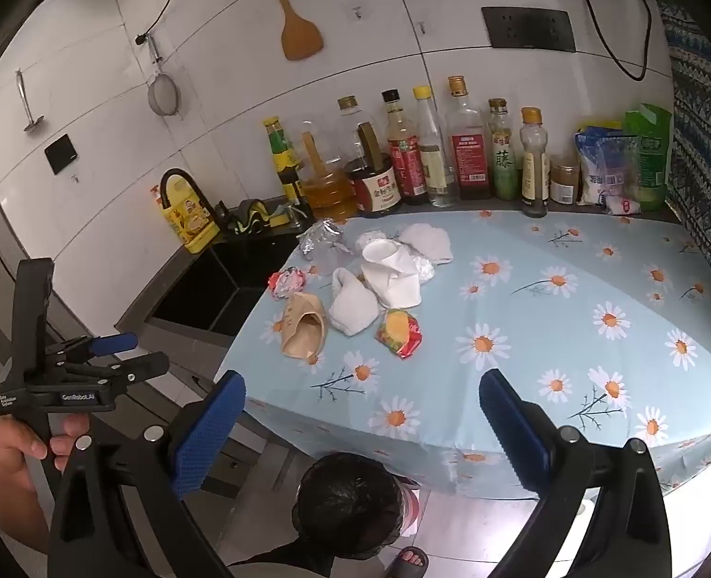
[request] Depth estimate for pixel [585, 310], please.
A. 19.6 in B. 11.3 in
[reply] B.
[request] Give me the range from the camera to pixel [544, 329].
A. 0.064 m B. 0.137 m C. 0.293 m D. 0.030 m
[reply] C.
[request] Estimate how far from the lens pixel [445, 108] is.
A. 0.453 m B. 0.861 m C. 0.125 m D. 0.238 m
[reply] A.
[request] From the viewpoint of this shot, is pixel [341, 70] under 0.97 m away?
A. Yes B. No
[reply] A.
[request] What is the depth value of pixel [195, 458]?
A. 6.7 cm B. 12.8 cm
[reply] A.
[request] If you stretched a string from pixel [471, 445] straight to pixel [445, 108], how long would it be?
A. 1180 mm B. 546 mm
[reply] B.
